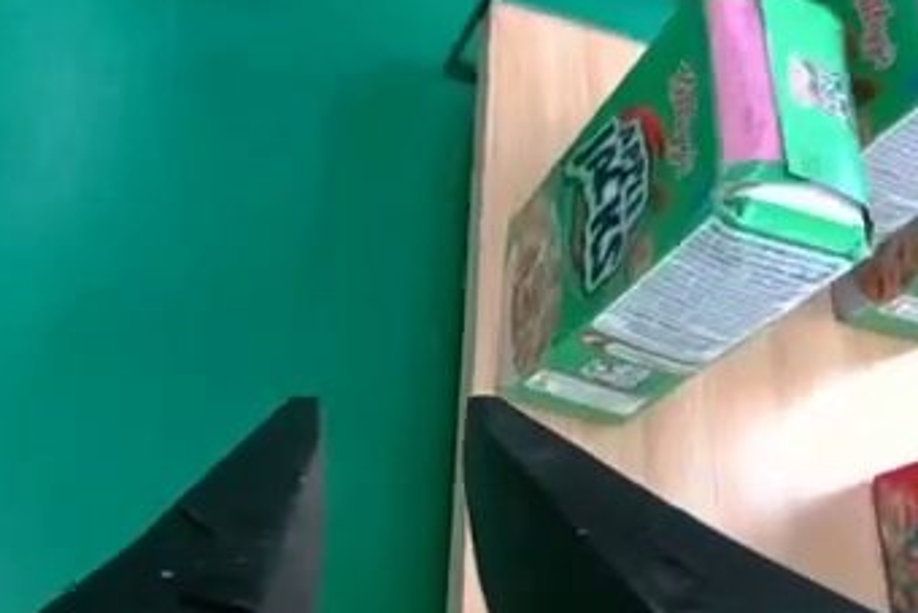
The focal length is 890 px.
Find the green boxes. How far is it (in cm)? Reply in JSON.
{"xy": [687, 195], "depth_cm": 20.2}
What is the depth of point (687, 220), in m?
0.199
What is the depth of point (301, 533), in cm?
7.8
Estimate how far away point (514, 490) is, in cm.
8.6
